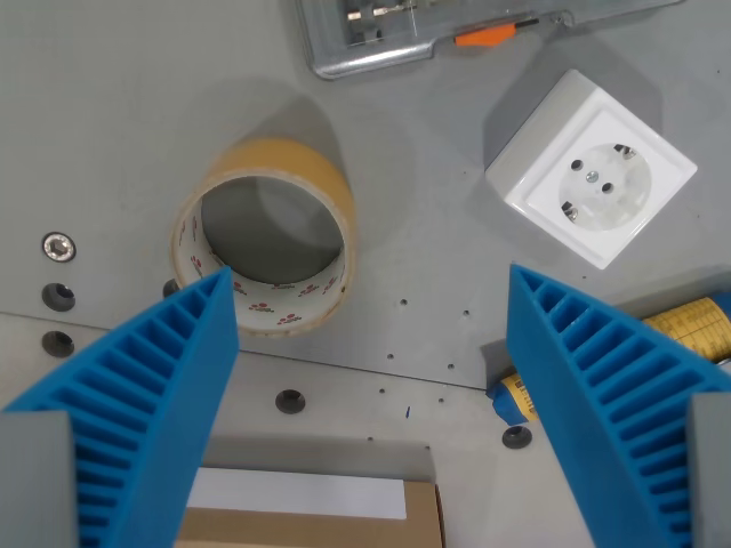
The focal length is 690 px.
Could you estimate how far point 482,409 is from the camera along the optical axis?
419mm

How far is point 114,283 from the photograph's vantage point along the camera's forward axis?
0.38 metres

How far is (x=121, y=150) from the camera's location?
1.141 ft

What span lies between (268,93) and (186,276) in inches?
3.83

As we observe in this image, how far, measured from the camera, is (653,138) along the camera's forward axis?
11.77 inches

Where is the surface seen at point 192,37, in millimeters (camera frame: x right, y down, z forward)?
(-82, -114, 324)

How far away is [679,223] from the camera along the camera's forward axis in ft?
1.20

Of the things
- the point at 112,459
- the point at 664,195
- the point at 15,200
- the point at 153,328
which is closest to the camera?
the point at 112,459

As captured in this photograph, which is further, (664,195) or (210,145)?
(210,145)

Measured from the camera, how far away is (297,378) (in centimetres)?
40.8

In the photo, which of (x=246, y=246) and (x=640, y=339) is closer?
(x=640, y=339)

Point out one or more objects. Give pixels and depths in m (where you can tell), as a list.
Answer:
- cardboard box (308, 520): 0.401 m
- grey table (103, 125): 0.342 m
- white socket (591, 168): 0.319 m
- yellow measuring tape (691, 323): 0.369 m
- clear plastic case (377, 46)

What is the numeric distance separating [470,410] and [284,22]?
0.24 metres

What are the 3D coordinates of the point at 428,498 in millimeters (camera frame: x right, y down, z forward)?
(36, 134, 425)

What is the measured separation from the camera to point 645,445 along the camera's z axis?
3.91 inches

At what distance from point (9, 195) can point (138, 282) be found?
0.08 m

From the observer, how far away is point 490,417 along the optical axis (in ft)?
1.38

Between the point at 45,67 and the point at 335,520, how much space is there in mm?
284
